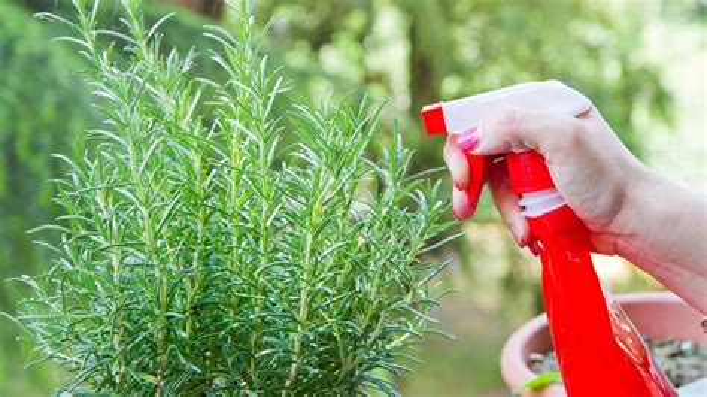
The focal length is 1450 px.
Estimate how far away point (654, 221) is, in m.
0.994
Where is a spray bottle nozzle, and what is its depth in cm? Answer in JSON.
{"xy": [494, 102], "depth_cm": 93.2}
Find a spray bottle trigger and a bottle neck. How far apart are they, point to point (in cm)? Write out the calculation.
Spray bottle trigger: pixel (476, 178), depth ≈ 96.3 cm
Bottle neck: pixel (540, 202), depth ≈ 94.1 cm
Offset in the image plane ≈ 4.3 cm
Depth offset = 96.3 - 94.1 = 2.2 cm
Distance = √(offset in the image plane² + depth offset²) = √(4.3² + 2.2²) = 4.8 cm
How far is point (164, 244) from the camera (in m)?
0.873
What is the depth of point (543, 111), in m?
0.927
